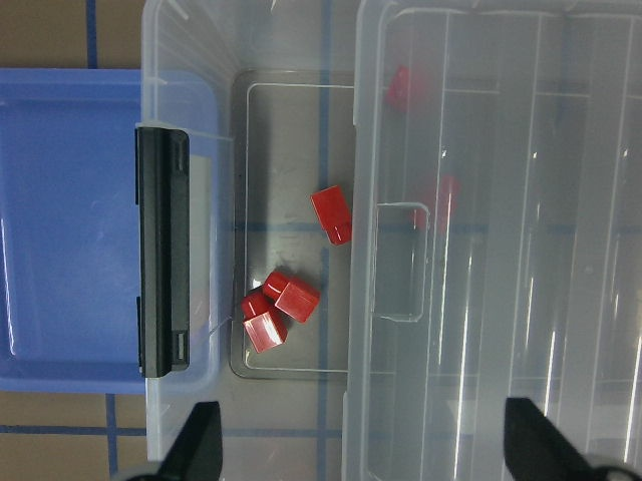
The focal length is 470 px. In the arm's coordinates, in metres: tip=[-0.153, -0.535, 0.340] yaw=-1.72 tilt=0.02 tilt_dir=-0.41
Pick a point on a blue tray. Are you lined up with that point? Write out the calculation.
Blue tray: at (67, 209)
Spot straight below the gripper: (336, 266)
Error right in the picture ≈ -0.284 m
Error up in the picture ≈ 0.067 m
Picture right, in the arm's axes = (cos(yaw), sin(yaw)) = (cos(-1.72), sin(-1.72)) = (-0.149, -0.989)
Picture up, in the arm's axes = (-sin(yaw), cos(yaw)) = (0.989, -0.149)
Move = error right × picture right + error up × picture up = -0.284 × (-0.149, -0.989) + 0.067 × (0.989, -0.149) = (0.109, 0.271) m
Target = tip + move = (-0.153, -0.535) + (0.109, 0.271) = (-0.044, -0.264) m
Distance to move = √(0.109² + 0.271²) = 0.292 m
Lined up (within 0.02 m)? 0.292 ≥ 0.02, so no
